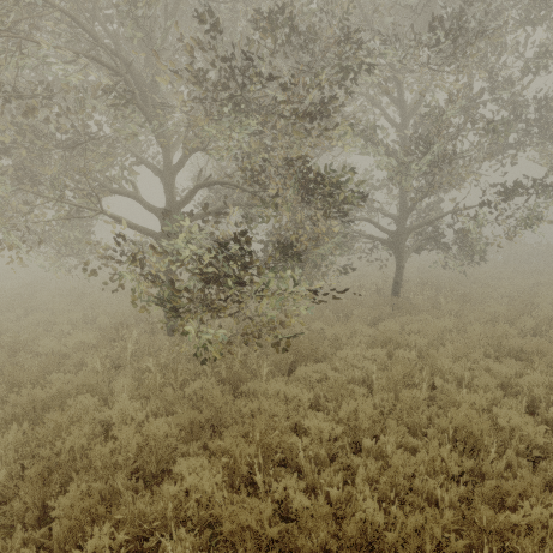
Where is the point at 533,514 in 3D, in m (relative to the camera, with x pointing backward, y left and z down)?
(-3.18, -2.36, 2.19)

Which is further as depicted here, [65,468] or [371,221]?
[371,221]

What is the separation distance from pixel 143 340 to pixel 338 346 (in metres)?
4.46

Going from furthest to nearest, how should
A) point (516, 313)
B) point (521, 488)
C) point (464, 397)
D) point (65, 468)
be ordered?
point (516, 313) → point (464, 397) → point (65, 468) → point (521, 488)

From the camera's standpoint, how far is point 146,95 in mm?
8569

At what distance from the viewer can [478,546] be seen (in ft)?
11.0

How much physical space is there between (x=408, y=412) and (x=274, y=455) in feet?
7.43

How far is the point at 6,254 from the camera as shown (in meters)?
31.5

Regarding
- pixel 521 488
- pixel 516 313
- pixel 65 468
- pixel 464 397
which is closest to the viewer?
pixel 521 488

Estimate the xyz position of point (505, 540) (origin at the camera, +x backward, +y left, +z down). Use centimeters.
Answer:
(-328, -217, 251)

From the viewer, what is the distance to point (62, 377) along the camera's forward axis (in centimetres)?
732

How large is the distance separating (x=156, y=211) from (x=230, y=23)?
5829 mm

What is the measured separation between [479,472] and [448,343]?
177 inches

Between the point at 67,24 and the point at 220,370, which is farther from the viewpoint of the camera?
the point at 67,24

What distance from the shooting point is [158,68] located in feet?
29.8

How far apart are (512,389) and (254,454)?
5.04m

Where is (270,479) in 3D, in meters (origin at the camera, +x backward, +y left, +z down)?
(-4.56, 0.06, 2.49)

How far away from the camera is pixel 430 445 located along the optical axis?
15.6 feet

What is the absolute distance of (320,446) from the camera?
4944 millimetres

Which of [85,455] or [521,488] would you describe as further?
[85,455]

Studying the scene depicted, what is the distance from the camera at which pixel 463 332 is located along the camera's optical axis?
9786mm

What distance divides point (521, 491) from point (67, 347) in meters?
9.75

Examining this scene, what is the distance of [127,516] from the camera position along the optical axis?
12.9 ft
